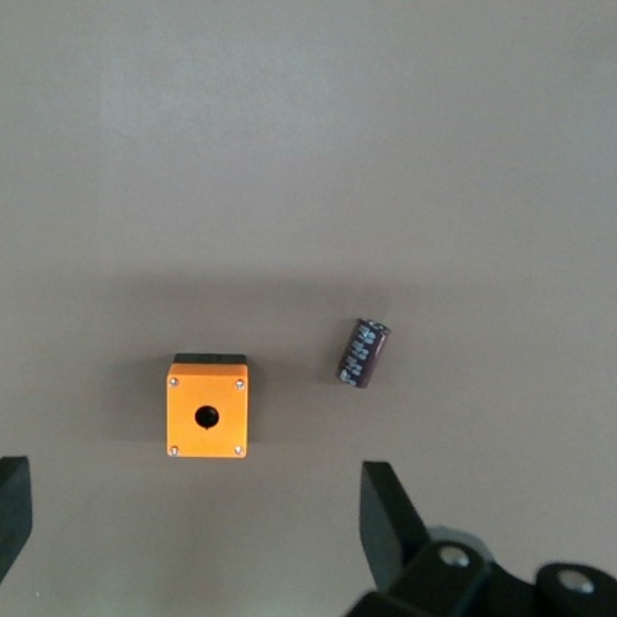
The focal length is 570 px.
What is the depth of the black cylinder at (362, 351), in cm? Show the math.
True size ≈ 6.5 cm
Endpoints: (348, 385), (375, 322)
Size in pixels = √((375 − 348)² + (385 − 322)²) = 69 px
Depth = focal length × true size / size in pixels = 570 × 6.5 / 69 = 53.7 cm
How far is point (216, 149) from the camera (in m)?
0.521
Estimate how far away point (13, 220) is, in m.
0.533
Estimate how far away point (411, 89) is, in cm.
51.1
